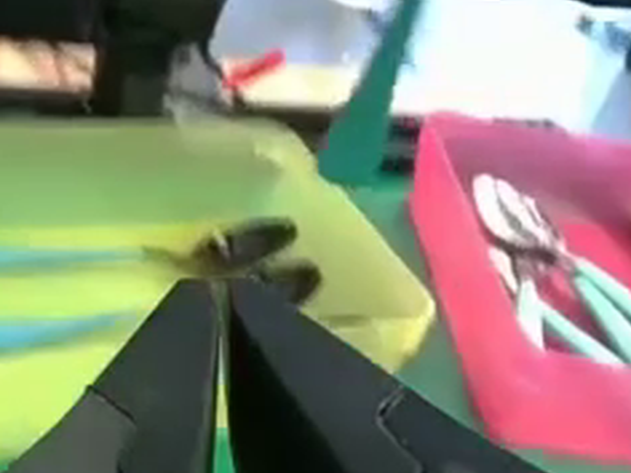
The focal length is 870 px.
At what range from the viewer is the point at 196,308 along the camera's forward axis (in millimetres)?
96

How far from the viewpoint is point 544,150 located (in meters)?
0.650

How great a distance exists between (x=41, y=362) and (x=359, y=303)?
0.183 meters

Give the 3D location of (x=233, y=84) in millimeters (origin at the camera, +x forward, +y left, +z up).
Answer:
(689, 66, 122)

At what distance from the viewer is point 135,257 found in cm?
49.4

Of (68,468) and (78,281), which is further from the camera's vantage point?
(78,281)

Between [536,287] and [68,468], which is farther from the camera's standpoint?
[536,287]

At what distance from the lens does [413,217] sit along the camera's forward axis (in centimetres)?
61.6

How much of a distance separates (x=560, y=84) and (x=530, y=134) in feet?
9.514

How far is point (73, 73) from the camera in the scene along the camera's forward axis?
2.161 ft

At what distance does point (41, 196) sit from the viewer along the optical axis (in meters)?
0.477

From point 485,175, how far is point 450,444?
59.2cm

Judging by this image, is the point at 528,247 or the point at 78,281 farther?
the point at 528,247

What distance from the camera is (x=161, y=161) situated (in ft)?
1.642

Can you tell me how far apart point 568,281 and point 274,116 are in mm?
235

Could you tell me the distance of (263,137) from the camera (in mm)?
523

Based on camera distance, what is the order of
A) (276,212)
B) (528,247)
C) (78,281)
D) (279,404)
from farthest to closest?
(528,247) > (276,212) > (78,281) > (279,404)

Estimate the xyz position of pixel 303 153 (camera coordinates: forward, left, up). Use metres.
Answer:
(0.519, 0.009, 0.049)

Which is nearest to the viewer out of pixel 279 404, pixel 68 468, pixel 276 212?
pixel 68 468

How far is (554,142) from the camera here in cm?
64.8

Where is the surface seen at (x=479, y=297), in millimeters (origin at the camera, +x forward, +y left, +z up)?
(480, -82, -31)

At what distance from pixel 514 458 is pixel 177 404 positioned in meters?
0.026

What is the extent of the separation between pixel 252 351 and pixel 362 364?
0.039ft
